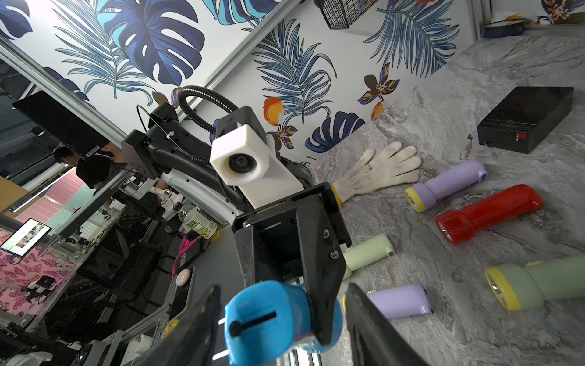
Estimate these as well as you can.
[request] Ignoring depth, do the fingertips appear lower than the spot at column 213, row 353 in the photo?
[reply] no
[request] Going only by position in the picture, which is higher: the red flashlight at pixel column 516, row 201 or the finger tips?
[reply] the red flashlight at pixel column 516, row 201
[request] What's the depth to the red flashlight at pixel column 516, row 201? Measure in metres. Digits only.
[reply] 0.291
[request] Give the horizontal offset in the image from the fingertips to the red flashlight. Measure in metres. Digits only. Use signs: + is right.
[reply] 0.330
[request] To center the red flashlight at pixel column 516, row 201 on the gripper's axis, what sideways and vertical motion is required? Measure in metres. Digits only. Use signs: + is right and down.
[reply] [0.330, 0.068]
